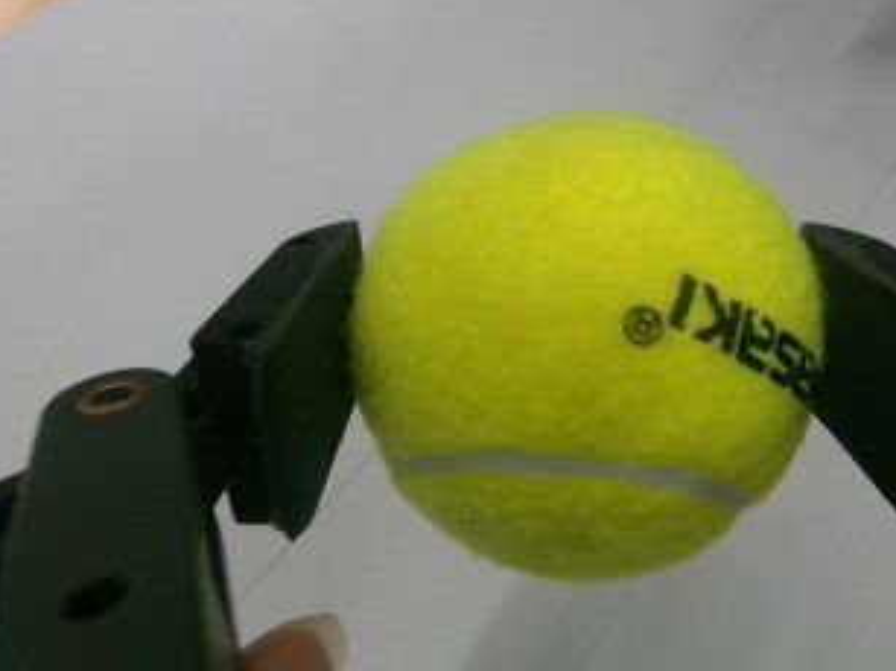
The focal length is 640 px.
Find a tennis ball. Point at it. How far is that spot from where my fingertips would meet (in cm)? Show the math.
Where the fingertips would meet: pixel (564, 293), depth ≈ 10.8 cm
Tennis ball: pixel (585, 313), depth ≈ 7.8 cm
Forward = object depth - fingertip depth = 7.8 - 10.8 = -3.0 cm
Right of the fingertips ≈ 0.1 cm
Down from the fingertips ≈ 0.4 cm
Distance = √(forward² + right² + down²) = √((-3.0)² + 0.1² + 0.4²) = 3.0 cm
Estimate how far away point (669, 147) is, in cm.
8.8
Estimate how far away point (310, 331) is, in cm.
8.7
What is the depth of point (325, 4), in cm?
33.0
